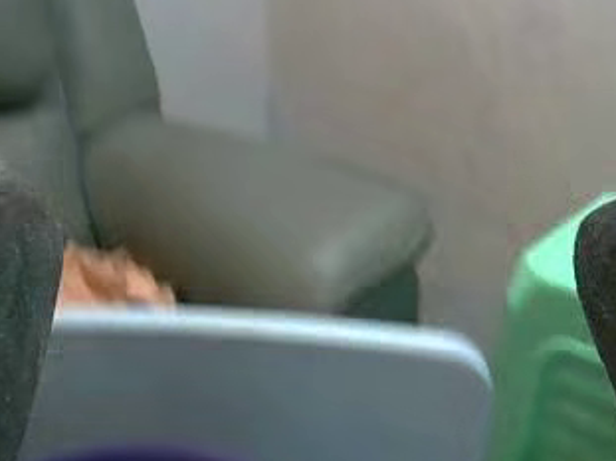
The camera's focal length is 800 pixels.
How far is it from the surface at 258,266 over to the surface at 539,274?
Roughly 28.6cm in a straight line.
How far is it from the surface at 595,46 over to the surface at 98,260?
Roughly 65.5cm in a straight line.
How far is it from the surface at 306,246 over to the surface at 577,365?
Roughly 28.6cm in a straight line.
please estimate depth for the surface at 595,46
About 98.1cm from the camera.
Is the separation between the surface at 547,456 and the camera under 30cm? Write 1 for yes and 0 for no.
0
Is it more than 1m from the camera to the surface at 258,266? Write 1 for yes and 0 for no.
0
